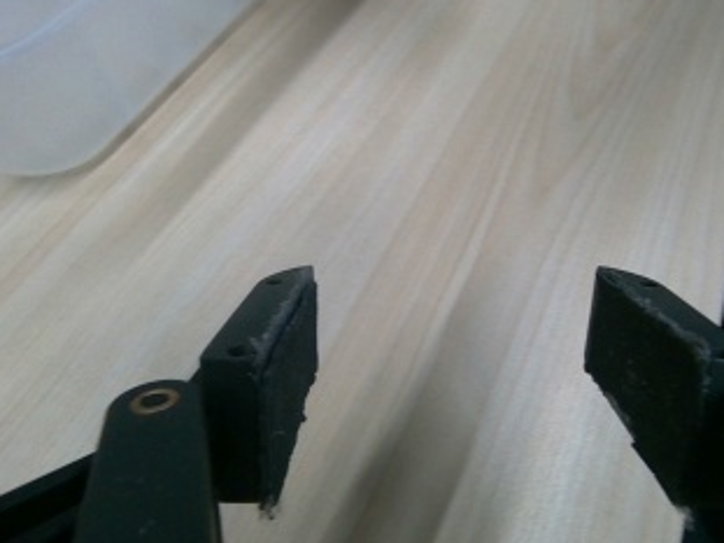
(1) How much extra depth does pixel (469, 140) have over pixel (17, 113)? Report lengths in cm.
Solution: I'd say 5.0 cm.
(2) Verify: pixel (522, 185) has smaller depth from the camera than pixel (54, 294). Write 1 for yes and 0 for no.
Solution: 0
(3) what is distance of pixel (469, 108) to the camera
Report lengths in cm.
Solution: The camera is 18.4 cm from pixel (469, 108).
(4) How far apart are pixel (54, 294) and pixel (469, 108) in real space, point to point? Report lengths in cm.
Solution: That's roughly 14.5 cm.
(5) I'm trying to figure out if pixel (119, 280) or pixel (585, 513) is closer to the camera. Which?
Solution: The closer one is pixel (585, 513).
(6) How distant is pixel (119, 280) from pixel (585, 513)? Report lengths in cm.
Solution: Straight line: 14.2 cm.
